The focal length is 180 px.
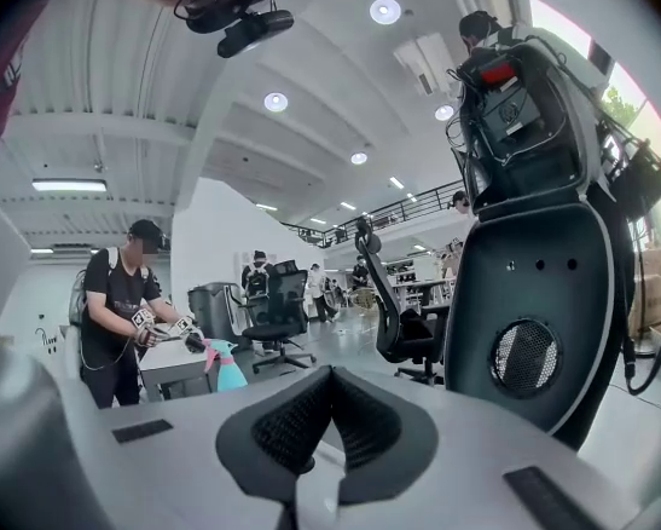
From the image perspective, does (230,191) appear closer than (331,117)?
Yes

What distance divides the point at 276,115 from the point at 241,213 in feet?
11.419

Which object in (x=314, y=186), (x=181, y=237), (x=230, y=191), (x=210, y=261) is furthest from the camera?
(x=314, y=186)

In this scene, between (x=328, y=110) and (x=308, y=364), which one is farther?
(x=328, y=110)

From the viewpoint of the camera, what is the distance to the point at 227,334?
2.450 metres

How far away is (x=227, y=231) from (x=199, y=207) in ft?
2.678

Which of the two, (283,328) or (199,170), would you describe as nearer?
(283,328)

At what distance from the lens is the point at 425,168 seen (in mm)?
5704

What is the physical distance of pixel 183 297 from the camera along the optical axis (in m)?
2.598

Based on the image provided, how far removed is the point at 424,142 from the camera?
539.5cm

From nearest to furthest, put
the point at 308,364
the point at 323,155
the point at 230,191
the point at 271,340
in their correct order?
the point at 271,340 → the point at 308,364 → the point at 230,191 → the point at 323,155

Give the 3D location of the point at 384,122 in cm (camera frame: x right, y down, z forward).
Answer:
(188.7, -500.7, 539.9)

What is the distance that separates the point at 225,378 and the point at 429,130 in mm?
7878

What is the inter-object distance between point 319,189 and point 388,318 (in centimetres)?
851.4

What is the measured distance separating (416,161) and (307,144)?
13.275 feet

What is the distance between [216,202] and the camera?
12.350 feet

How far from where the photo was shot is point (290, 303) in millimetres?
1971

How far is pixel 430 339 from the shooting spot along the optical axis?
825mm

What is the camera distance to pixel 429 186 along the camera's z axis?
5846mm

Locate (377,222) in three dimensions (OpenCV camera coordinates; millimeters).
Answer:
(1936, -1777, 7303)

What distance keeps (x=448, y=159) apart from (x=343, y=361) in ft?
22.597

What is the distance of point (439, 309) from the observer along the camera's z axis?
0.739 m

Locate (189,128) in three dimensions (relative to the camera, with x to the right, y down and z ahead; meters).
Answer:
(-1.544, -1.518, 1.451)
